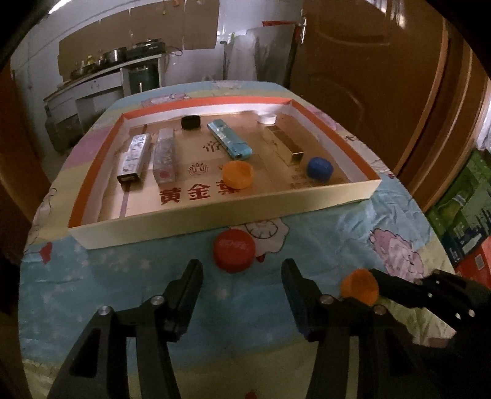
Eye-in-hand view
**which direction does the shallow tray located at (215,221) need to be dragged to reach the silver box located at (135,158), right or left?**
Left

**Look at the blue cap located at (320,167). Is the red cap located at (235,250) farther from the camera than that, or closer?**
Closer

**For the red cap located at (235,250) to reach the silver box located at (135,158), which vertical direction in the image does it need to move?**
Up

